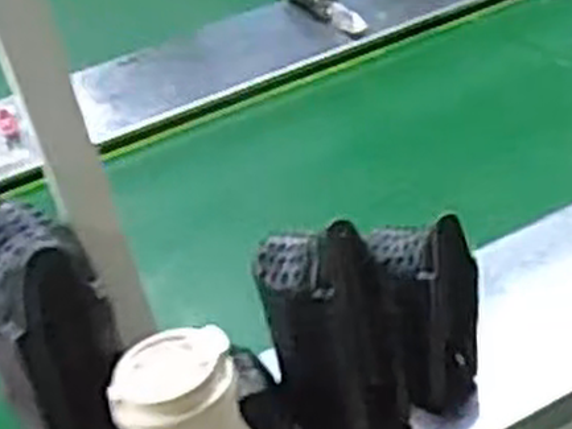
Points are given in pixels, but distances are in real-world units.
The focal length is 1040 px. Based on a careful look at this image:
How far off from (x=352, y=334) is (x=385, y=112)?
550mm

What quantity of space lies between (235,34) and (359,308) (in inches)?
38.69

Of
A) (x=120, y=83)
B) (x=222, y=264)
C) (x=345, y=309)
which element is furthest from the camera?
(x=120, y=83)

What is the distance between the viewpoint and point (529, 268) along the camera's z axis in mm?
1051

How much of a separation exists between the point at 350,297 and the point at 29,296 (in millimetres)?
252

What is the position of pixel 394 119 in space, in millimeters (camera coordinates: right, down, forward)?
(140, -122, 1338)

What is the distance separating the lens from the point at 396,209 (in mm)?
1254

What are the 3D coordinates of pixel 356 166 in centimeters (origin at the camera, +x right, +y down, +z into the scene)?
(8.8, -5.9, 128.9)

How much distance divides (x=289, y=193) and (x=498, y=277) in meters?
0.326

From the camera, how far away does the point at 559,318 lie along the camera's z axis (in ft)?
3.300

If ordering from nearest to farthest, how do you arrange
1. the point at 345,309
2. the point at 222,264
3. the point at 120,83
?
the point at 345,309 → the point at 222,264 → the point at 120,83

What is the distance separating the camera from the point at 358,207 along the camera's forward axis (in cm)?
126.5

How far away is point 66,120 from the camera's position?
2.620 feet

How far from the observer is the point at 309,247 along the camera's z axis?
827 mm

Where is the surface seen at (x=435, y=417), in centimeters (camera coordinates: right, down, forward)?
(13.3, 18.1, 90.8)

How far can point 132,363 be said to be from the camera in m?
0.756

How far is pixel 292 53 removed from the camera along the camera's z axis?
5.631ft

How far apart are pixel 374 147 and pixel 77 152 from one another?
576 millimetres

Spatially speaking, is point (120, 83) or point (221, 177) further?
point (120, 83)

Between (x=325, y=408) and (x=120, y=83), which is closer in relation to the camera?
(x=325, y=408)

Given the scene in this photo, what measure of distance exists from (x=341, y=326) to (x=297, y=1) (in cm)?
95.9

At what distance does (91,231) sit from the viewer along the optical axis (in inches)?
32.18

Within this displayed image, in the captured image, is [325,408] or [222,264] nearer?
[325,408]
